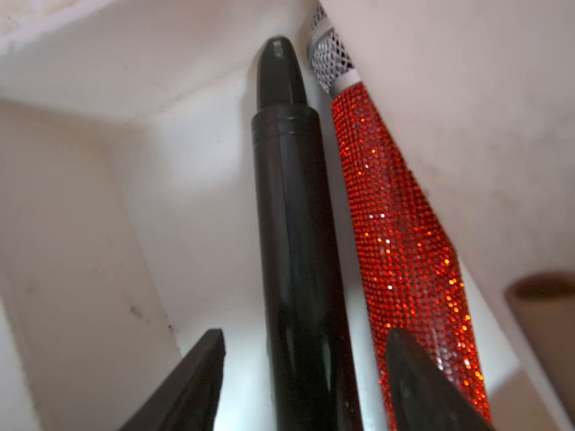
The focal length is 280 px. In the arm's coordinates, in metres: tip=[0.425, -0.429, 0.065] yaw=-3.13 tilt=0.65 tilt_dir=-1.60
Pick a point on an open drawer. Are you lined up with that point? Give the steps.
Open drawer: pixel (74, 69)
Going straight down, the gripper lands at: (304, 337)
Gap right in the picture ≈ -0.080 m
Gap up in the picture ≈ 0.087 m
Picture right, in the arm's axes = (cos(yaw), sin(yaw)) = (cos(-3.13), sin(-3.13)) = (-1.000, -0.012)
Picture up, in the arm's axes = (-sin(yaw), cos(yaw)) = (0.012, -1.000)
Move = gap right · picture right + gap up · picture up = -0.080 · (-1.000, -0.012) + 0.087 · (0.012, -1.000) = (0.081, -0.086) m
Goal = tip + move = (0.425, -0.429) + (0.081, -0.086) = (0.506, -0.515) m
Length of the move = √(0.081² + (-0.086)²) = 0.118 m
Lined up (within 0.02 m)? 0.118 ≥ 0.02, so no
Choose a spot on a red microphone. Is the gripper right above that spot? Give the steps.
Red microphone: pixel (388, 206)
Going straight down, the gripper lands at: (304, 337)
Gap right in the picture ≈ 0.031 m
Gap up in the picture ≈ 0.044 m
Picture right, in the arm's axes = (cos(yaw), sin(yaw)) = (cos(-3.13), sin(-3.13)) = (-1.000, -0.012)
Picture up, in the arm's axes = (-sin(yaw), cos(yaw)) = (0.012, -1.000)
Move = gap right · picture right + gap up · picture up = 0.031 · (-1.000, -0.012) + 0.044 · (0.012, -1.000) = (-0.030, -0.044) m
Goal = tip + move = (0.425, -0.429) + (-0.030, -0.044) = (0.395, -0.473) m
Length of the move = √((-0.030)² + (-0.044)²) = 0.053 m
Lined up (within 0.02 m)? 0.053 ≥ 0.02, so no
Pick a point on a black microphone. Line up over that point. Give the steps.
Black microphone: pixel (289, 197)
Going straight down, the gripper lands at: (304, 337)
Gap right in the picture ≈ -0.006 m
Gap up in the picture ≈ 0.047 m
Picture right, in the arm's axes = (cos(yaw), sin(yaw)) = (cos(-3.13), sin(-3.13)) = (-1.000, -0.012)
Picture up, in the arm's axes = (-sin(yaw), cos(yaw)) = (0.012, -1.000)
Move = gap right · picture right + gap up · picture up = -0.006 · (-1.000, -0.012) + 0.047 · (0.012, -1.000) = (0.007, -0.047) m
Goal = tip + move = (0.425, -0.429) + (0.007, -0.047) = (0.432, -0.476) m
Length of the move = √(0.007² + (-0.047)²) = 0.048 m
Lined up before the move (within 0.02 m)? 0.048 ≥ 0.02, so no
